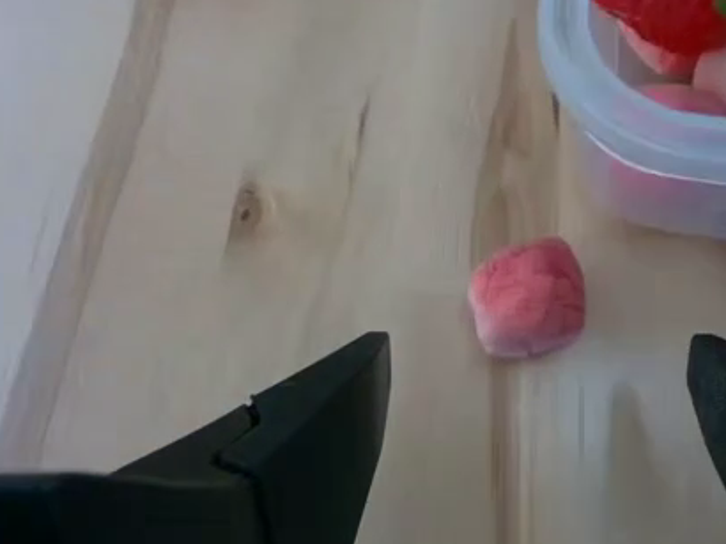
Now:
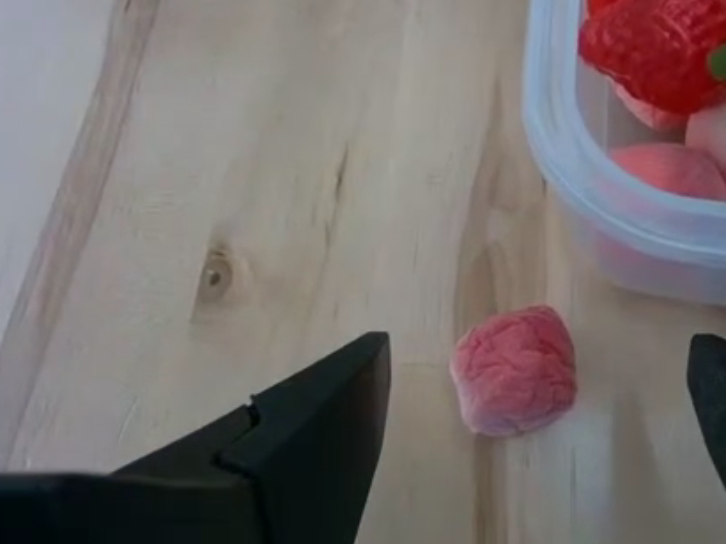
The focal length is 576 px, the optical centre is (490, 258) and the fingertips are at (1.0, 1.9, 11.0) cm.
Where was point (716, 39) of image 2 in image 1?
out of view
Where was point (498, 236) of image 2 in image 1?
[512, 177]
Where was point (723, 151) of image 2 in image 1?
out of view
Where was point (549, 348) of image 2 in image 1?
[560, 273]
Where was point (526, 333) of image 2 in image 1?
[539, 259]
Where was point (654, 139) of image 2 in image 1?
[662, 81]
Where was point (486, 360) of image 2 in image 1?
[501, 283]
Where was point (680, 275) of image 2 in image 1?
[687, 208]
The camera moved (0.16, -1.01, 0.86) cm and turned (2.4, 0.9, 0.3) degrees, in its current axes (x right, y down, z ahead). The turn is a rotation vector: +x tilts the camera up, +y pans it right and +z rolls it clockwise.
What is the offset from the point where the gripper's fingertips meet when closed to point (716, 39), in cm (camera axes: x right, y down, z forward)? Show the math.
In image 1: out of view, so can't triangulate
Estimated depth ≈ 11.3 cm
Right of the camera = (x - centre x) · depth / focal length = (716 - 490) · 11.3 / 576 = 4.4 cm
Down from the camera = (y - centre y) · depth / focal length = (39 - 258) · 11.3 / 576 = -4.3 cm
From the fingertips = (right, down, depth) - fingertips = (4.4, -4.3, 11.3) - (1.0, 1.9, 11.0) = (3.4, -6.2, 0.3) cm
Between the fingers? no
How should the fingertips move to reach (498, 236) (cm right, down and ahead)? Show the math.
In image 1: (512, 177)
Lens distortion: small
Corrected for the turn = (512, 177) rotated by (-2.4, -0.9, -0.3) degrees = (502, 201)
Shift in y = 201 - 236 = -35 px
Pixels from centre = 201 - 258 = -57 px
Depth = (focal length · move down - pixels from centre · move ahead) / shift = (576 · (-1.01) - (-57) · 0.86) / (-35) = (-581.76 - (-49.02)) / (-35) = -532.74 / (-35) = 15.2 cm
Right of the camera = (x - centre x) · depth / focal length = (498 - 490) · 15.2 / 576 = 0.2 cm
Down from the camera = (y - centre y) · depth / focal length = (236 - 258) · 15.2 / 576 = -0.6 cm
From the fingertips = (right, down, depth) - fingertips = (0.2, -0.6, 15.2) - (1.0, 1.9, 11.0) = (-0.8, -2.5, 4.2) cm
Between the fingers? no
